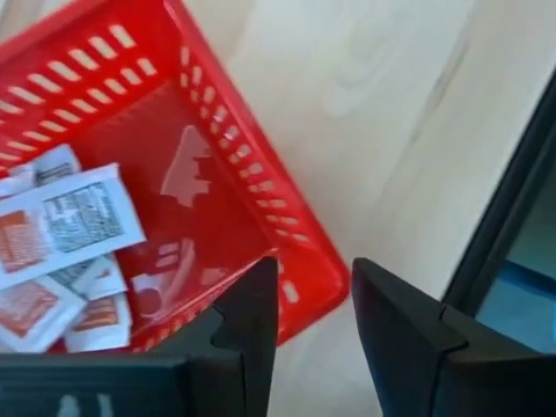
What depth would a depth sensor at the camera report for the point at (462, 83)?
Options: 33.3 cm | 17.4 cm

17.4 cm

Farther one, the point at (502, 253) or the point at (46, 338)?
Options: the point at (46, 338) | the point at (502, 253)

the point at (502, 253)

Along the viewing direction, how far away is the point at (320, 48)?
Options: 8.1 cm | 16.5 cm

16.5 cm

how far the point at (502, 253) from the point at (320, 48)
Options: 29.2 cm | 13.4 cm

13.4 cm

